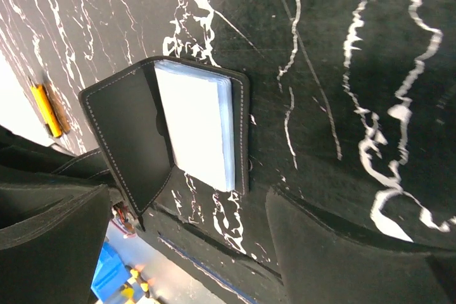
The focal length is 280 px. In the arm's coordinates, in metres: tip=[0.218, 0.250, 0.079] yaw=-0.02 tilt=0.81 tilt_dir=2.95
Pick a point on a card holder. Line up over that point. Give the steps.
Card holder: pixel (120, 101)
Going straight down, the gripper lands at: (259, 135)
Offset right in the picture ≈ -0.085 m
Offset up in the picture ≈ 0.010 m
Picture right, in the arm's axes = (cos(yaw), sin(yaw)) = (cos(-0.02), sin(-0.02)) = (1.000, -0.020)
Picture up, in the arm's axes = (-sin(yaw), cos(yaw)) = (0.020, 1.000)
Move = offset right × picture right + offset up × picture up = -0.085 × (1.000, -0.020) + 0.010 × (0.020, 1.000) = (-0.085, 0.012) m
Target = tip + move = (0.218, 0.250) + (-0.085, 0.012) = (0.133, 0.262) m
Length of the move = √((-0.085)² + 0.012²) = 0.086 m
Lined up already (within 0.02 m)? 0.086 ≥ 0.02, so no
